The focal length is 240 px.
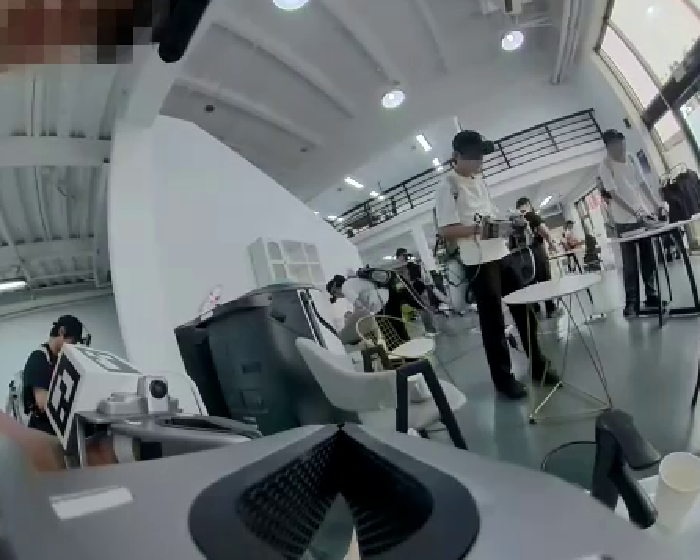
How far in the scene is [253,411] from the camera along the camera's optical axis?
98.0 centimetres

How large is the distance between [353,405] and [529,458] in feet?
2.74

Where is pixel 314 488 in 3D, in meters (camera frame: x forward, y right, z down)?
(0.072, -0.014, 0.082)

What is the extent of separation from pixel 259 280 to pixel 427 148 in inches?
204.23

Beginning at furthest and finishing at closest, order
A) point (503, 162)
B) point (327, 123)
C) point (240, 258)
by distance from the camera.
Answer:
point (327, 123) → point (503, 162) → point (240, 258)

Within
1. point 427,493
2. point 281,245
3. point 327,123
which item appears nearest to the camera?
point 427,493

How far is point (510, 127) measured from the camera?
13.531 ft

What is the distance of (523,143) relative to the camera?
4.06 meters

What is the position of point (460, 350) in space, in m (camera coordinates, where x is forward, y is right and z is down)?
(2.440, 1.251, 0.770)

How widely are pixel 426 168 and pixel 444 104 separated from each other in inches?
65.17

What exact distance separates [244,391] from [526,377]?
5.913 feet

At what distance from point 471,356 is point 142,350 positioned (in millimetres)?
2598

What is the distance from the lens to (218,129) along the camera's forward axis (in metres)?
4.31

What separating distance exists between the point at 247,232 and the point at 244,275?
22.41 inches

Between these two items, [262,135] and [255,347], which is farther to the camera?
[262,135]

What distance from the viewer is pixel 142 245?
987 mm

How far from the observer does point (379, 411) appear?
0.68 m

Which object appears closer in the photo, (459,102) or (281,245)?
(281,245)

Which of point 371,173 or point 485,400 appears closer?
point 485,400

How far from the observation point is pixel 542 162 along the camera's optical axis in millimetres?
3834

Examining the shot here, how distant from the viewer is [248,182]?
119.21 inches

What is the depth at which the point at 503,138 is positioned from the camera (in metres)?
4.23

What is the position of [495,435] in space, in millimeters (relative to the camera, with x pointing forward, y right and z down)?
(939, 751, 766)
